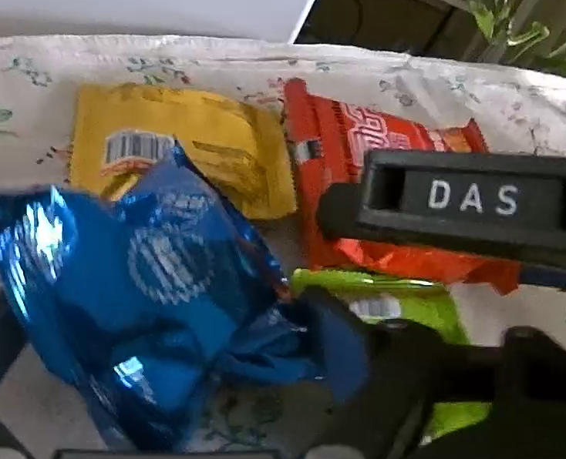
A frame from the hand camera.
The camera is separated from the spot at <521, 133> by 35.2cm.
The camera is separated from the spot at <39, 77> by 21.6cm.
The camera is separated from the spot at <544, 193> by 10.7cm.
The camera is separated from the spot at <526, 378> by 8.6cm.
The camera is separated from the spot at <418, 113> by 31.0cm.
